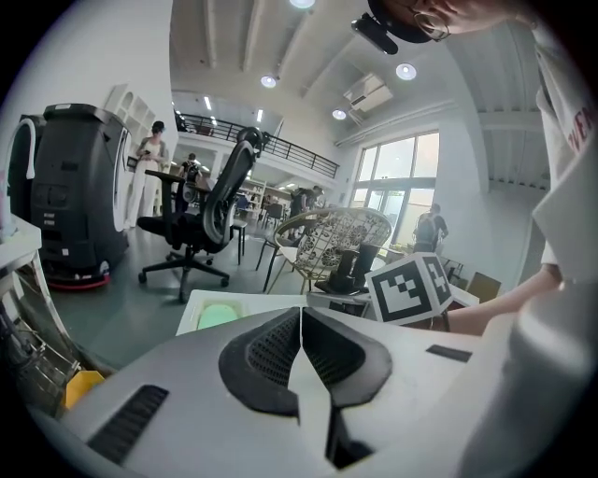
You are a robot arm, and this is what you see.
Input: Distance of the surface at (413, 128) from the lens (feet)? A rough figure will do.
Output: 10
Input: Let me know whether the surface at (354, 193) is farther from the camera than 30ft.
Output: no
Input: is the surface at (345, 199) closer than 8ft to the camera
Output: no
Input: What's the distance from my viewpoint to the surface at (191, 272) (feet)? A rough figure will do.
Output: 3
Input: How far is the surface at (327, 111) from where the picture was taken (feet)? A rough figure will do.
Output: 15
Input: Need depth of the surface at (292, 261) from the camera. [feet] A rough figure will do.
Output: 2
